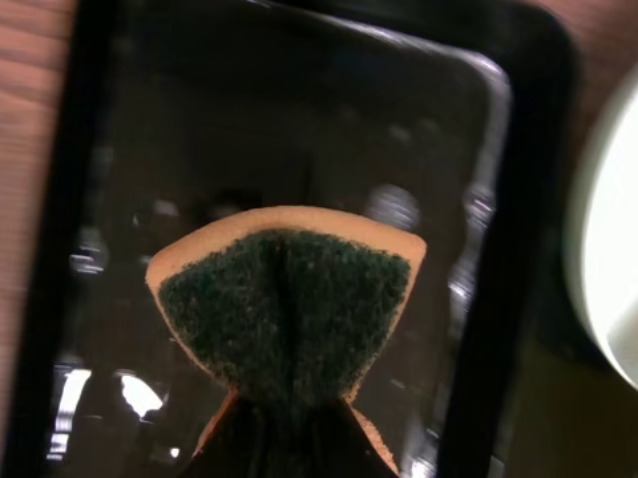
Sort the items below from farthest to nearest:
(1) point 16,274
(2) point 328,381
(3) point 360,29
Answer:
(3) point 360,29
(1) point 16,274
(2) point 328,381

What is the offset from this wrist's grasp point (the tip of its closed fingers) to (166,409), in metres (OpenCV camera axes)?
(-0.059, 0.041, 0.089)

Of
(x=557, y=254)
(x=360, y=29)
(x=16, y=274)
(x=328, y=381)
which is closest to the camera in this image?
(x=328, y=381)

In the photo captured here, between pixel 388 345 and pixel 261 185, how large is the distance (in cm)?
9.4

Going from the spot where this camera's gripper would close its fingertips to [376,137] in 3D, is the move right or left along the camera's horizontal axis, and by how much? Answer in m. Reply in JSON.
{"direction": "right", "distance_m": 0.033}

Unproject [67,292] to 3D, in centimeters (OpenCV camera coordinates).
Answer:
(-10.5, 2.2, 17.1)

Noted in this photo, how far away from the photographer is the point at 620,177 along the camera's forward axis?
19.7 centimetres

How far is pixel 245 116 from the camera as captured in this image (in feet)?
0.598

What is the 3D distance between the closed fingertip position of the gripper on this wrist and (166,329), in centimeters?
10.4

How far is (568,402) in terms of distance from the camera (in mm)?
226

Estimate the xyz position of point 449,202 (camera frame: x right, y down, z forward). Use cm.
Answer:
(6.0, -1.7, 20.5)

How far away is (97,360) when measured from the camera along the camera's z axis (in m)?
0.175

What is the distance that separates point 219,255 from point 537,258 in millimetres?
148

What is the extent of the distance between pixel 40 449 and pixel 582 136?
0.944ft

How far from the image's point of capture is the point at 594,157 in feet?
0.599

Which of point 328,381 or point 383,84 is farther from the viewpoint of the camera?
point 383,84

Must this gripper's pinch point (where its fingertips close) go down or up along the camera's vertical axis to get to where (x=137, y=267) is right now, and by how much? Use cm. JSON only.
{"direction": "up", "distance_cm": 2.2}

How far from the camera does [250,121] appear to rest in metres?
0.183

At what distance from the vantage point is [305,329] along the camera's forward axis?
0.078 m

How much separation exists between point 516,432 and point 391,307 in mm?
182

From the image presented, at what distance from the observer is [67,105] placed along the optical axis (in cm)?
16.7

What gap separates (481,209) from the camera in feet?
0.685

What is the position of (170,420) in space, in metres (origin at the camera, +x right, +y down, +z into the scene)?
(-0.065, 0.080, 0.184)

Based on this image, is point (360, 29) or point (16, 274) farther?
point (360, 29)

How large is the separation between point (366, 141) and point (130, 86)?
0.335ft

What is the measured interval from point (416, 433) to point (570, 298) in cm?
10.1
